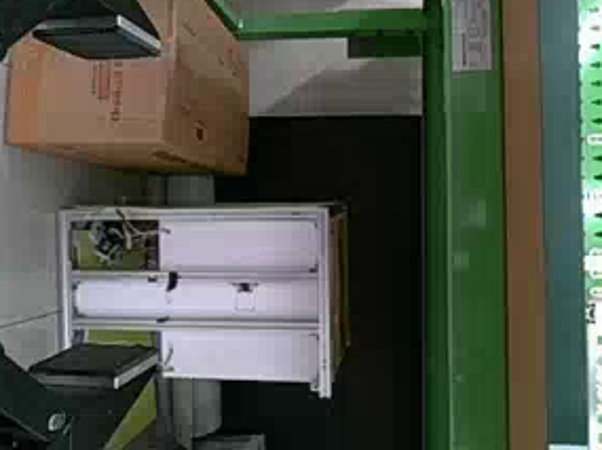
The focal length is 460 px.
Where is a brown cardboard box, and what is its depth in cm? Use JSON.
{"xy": [151, 115], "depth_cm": 74.8}
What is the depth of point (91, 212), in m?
0.879
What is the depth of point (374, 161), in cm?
126.3
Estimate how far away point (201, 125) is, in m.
0.889
